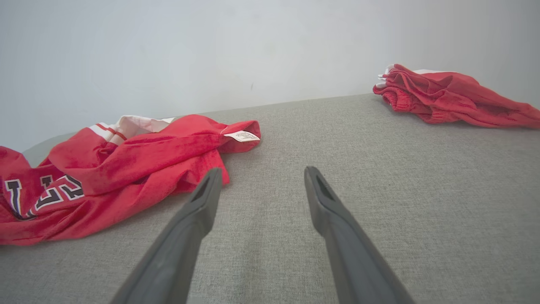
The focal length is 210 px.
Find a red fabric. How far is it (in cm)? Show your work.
Pixel: (443, 96)
Endpoints: (454, 121), (461, 73)
Size in pixels = √((461 - 454)² + (121 - 73)²) = 49 px
Real size ≈ 5.5 cm
Depth = focal length · real size / size in pixels = 210 · 5.5 / 49 = 23.6 cm
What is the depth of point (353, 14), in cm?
45.6
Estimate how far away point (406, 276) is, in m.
0.137
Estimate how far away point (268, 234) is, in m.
0.176
